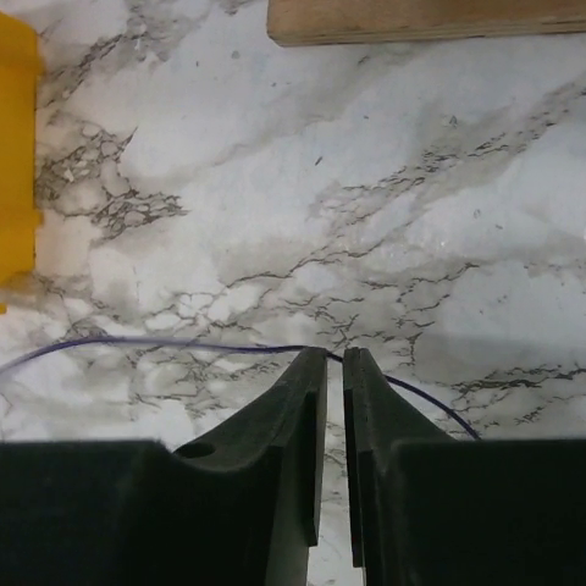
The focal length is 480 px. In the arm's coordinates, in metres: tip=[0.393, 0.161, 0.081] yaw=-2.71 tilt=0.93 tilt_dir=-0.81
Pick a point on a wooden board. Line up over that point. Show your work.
Wooden board: at (296, 21)
Where the gripper would land: (400, 339)
Error right in the picture ≈ -0.040 m
Error up in the picture ≈ 0.138 m
Picture right, in the arm's axes = (cos(yaw), sin(yaw)) = (cos(-2.71), sin(-2.71)) = (-0.908, -0.418)
Picture up, in the arm's axes = (-sin(yaw), cos(yaw)) = (0.418, -0.908)
Move = error right * picture right + error up * picture up = -0.040 * (-0.908, -0.418) + 0.138 * (0.418, -0.908) = (0.094, -0.109) m
Target = tip + move = (0.393, 0.161) + (0.094, -0.109) = (0.487, 0.052) m
Length of the move = sqrt(0.094^2 + (-0.109)^2) = 0.144 m
Lined up before the move (within 0.02 m)? 0.144 >= 0.02, so no
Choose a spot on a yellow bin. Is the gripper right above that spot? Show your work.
Yellow bin: at (0, 60)
Where the gripper would land: (400, 339)
Error right in the picture ≈ -0.221 m
Error up in the picture ≈ 0.152 m
Picture right, in the arm's axes = (cos(yaw), sin(yaw)) = (cos(-2.71), sin(-2.71)) = (-0.908, -0.418)
Picture up, in the arm's axes = (-sin(yaw), cos(yaw)) = (0.418, -0.908)
Move = error right * picture right + error up * picture up = -0.221 * (-0.908, -0.418) + 0.152 * (0.418, -0.908) = (0.264, -0.046) m
Target = tip + move = (0.393, 0.161) + (0.264, -0.046) = (0.657, 0.115) m
Length of the move = sqrt(0.264^2 + (-0.046)^2) = 0.268 m
Lined up (within 0.02 m)? 0.268 >= 0.02, so no
